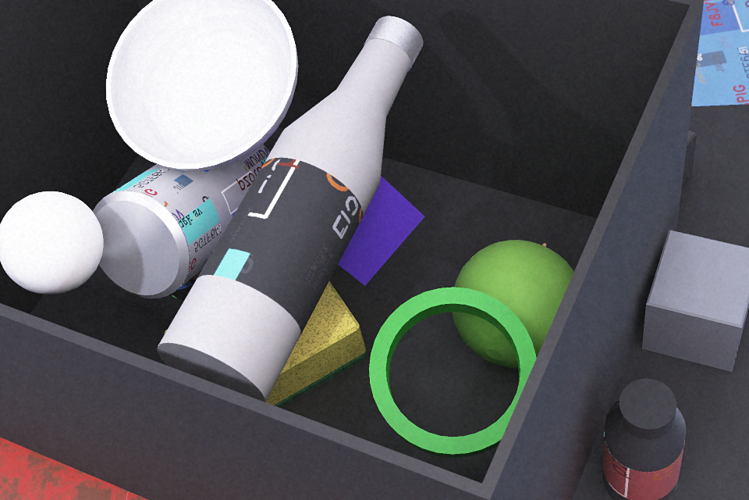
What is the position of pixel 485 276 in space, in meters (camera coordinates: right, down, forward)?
(0.066, 0.016, 0.732)

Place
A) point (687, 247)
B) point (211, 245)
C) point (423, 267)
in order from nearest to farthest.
point (211, 245) < point (687, 247) < point (423, 267)

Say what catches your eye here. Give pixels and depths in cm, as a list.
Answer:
- cube (698, 301): 73.1 cm
- bowl (201, 80): 74.3 cm

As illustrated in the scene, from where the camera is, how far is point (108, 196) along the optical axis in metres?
0.69

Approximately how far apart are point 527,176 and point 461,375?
14.7 centimetres

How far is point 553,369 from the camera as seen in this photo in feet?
1.81

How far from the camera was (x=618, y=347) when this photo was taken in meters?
0.72

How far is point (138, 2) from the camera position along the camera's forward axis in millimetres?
868

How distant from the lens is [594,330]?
2.055 feet

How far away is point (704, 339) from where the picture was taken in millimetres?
744

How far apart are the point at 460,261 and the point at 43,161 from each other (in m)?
0.29

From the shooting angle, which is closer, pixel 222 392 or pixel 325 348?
pixel 222 392

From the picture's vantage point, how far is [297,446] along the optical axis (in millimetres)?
558

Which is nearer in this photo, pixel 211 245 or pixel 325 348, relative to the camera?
pixel 211 245

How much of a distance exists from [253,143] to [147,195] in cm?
6.5

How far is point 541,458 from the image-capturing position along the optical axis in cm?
59.3

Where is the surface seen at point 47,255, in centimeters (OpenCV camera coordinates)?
(-17.3, 0.3, 64.7)

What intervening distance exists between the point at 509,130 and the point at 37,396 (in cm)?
33.9
